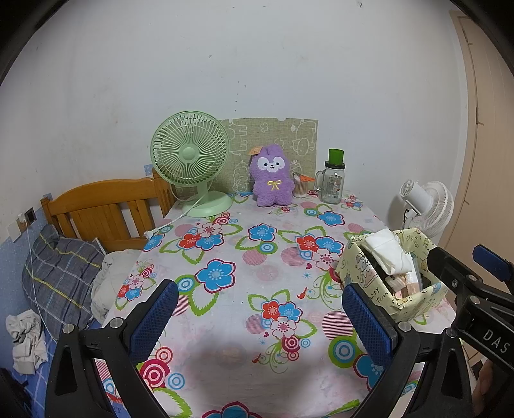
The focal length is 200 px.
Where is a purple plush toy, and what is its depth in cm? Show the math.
Location: (273, 186)
Edge pixels: (254, 179), (289, 173)
Apparent size = √((289 − 254)² + (179 − 173)²) = 36 px
Physical size ≈ 11.8 cm
Distance from the camera = focal length × physical size ÷ apparent size = 200 × 11.8 ÷ 36 = 65.6 cm
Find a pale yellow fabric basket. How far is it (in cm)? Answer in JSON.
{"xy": [354, 267], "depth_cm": 29.6}
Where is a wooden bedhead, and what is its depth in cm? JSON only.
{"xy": [92, 205], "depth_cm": 68.3}
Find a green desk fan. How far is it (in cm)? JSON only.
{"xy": [190, 144], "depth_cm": 45.0}
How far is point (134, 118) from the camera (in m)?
0.567
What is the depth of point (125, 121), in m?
0.566
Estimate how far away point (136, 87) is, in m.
0.504
